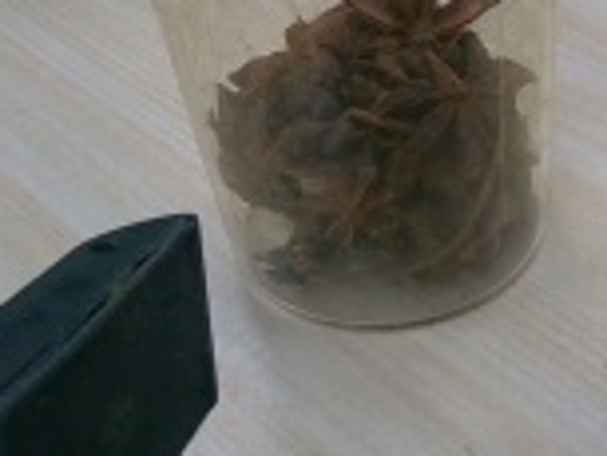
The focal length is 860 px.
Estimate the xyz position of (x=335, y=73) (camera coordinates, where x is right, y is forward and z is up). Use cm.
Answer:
(0.5, 12.6, 2.2)

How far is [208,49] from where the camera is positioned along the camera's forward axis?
132 mm

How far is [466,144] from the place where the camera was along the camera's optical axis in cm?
13.5

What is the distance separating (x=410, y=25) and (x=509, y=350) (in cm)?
6.3

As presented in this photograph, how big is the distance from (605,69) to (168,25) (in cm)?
11.8

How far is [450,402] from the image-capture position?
0.147 m

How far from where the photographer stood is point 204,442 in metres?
0.150

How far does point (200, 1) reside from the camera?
0.126 meters

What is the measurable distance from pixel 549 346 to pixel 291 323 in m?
0.048

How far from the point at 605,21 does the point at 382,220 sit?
0.118 meters

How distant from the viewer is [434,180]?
138 mm

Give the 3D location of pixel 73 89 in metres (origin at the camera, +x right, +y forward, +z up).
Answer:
(-0.056, 0.233, 0.035)

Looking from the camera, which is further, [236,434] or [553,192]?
[553,192]

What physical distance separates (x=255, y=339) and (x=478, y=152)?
0.183ft

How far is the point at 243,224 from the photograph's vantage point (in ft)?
0.512

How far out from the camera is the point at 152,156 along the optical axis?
208 mm

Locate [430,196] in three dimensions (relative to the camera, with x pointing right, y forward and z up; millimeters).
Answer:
(21, 140, 5)

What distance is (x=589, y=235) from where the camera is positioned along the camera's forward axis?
16.8 cm

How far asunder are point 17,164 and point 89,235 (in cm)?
3.3
